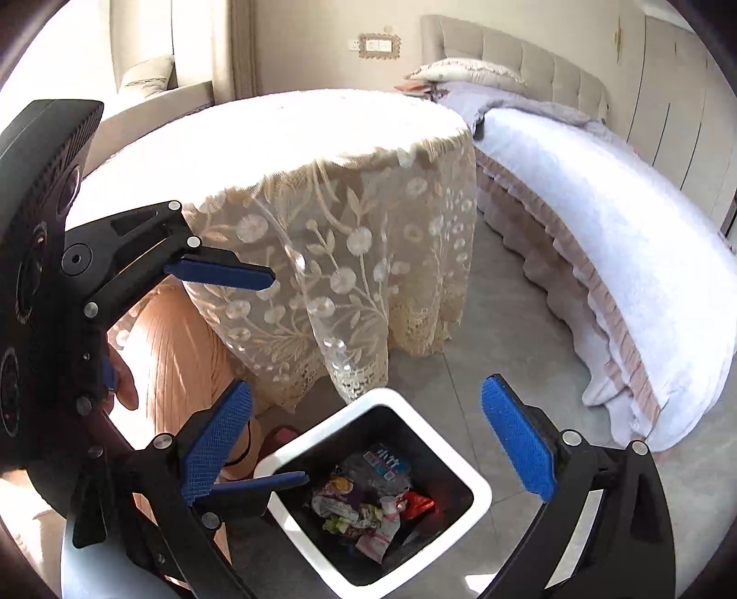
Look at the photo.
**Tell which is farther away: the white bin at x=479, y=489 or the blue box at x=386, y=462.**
the blue box

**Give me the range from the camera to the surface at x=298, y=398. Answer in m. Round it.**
0.44 metres or so.

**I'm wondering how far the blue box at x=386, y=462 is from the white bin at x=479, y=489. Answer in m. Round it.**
~0.22 metres

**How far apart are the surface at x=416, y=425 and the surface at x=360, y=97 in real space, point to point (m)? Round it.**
Just about 0.60 metres.

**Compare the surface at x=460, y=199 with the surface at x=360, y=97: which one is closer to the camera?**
That would be the surface at x=460, y=199.

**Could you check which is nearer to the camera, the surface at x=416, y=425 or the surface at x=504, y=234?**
The surface at x=416, y=425 is closest.

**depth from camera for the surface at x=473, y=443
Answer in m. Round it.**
It's 0.55 metres away.

